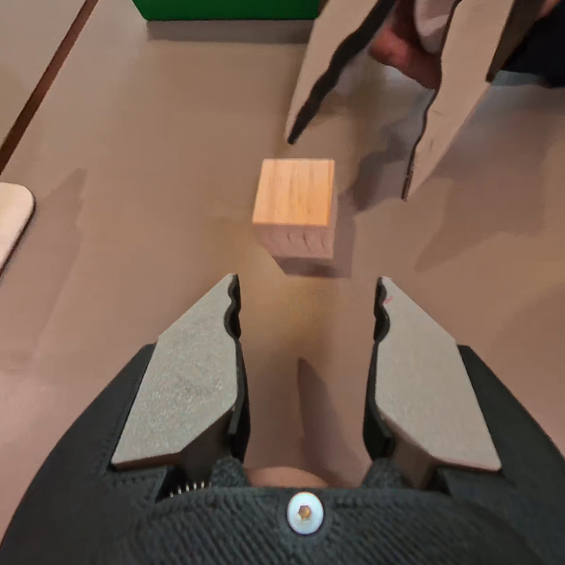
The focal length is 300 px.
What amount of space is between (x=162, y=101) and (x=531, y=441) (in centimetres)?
40.2

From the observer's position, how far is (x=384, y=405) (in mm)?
69

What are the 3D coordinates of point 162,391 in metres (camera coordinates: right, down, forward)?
(-0.030, 0.028, 0.077)

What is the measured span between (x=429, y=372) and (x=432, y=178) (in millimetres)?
216

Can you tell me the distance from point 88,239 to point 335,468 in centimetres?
28.4

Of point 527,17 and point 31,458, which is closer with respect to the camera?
point 527,17

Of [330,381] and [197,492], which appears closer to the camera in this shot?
[197,492]

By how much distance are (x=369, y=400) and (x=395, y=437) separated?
0.01 metres

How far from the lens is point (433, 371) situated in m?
0.08

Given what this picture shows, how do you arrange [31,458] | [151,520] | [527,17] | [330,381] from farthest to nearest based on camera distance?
[31,458]
[330,381]
[527,17]
[151,520]

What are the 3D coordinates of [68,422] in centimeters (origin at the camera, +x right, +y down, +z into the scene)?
(-15.8, 10.6, 23.4)

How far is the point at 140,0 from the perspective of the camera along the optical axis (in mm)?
375

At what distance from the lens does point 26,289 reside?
289mm

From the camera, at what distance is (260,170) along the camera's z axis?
283mm

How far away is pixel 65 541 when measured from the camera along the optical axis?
0.165 ft

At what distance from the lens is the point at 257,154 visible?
290mm

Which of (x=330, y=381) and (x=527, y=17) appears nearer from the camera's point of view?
(x=527, y=17)

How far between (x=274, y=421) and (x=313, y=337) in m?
0.06

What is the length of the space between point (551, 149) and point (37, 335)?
1.463 ft

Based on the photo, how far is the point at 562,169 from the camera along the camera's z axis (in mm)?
221

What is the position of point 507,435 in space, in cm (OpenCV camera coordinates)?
(5.0, 3.4, 6.0)

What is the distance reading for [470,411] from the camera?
0.214 feet

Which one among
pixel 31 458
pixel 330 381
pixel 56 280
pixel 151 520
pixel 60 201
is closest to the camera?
pixel 151 520
